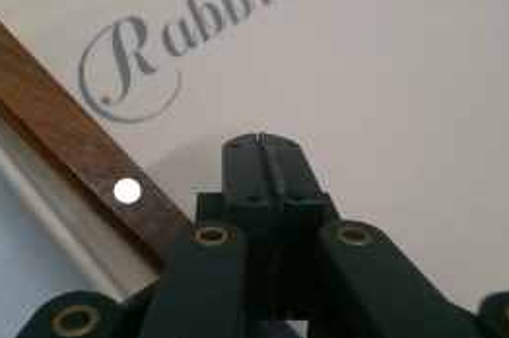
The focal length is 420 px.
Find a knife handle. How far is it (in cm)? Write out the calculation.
Location: (43, 127)
Endpoints: (41, 158), (86, 113)
Span in pixels = sqrt((86 - 41)^2 + (158 - 113)^2) = 64 px
Real span: about 1.5 cm
Distance from the camera = focal length * real span / span in pixels = 420 * 1.5 / 64 = 9.8 cm
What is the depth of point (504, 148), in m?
0.14
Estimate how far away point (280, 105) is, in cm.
13.0
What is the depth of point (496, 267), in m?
0.12
